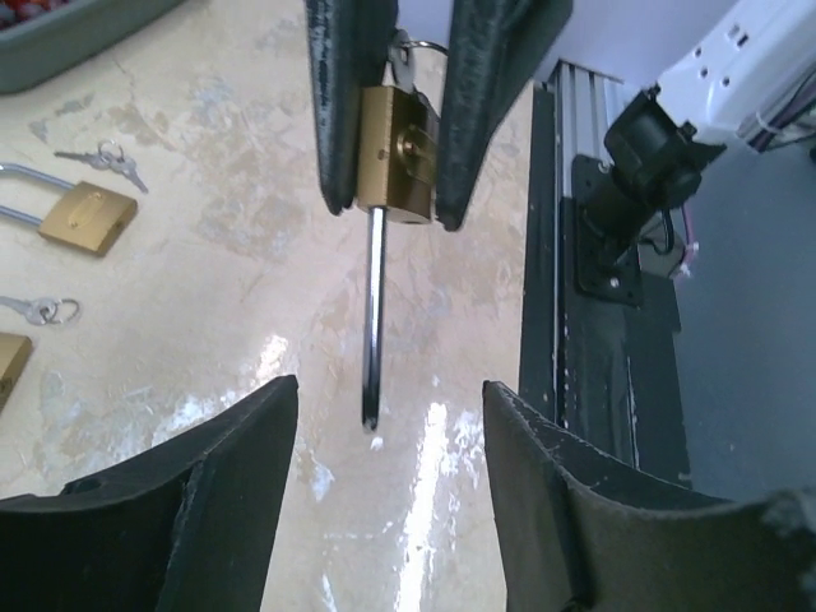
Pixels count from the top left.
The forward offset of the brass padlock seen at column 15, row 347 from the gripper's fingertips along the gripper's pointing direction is 4.6 inches.
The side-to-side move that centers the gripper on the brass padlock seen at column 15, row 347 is 9.9 inches left.
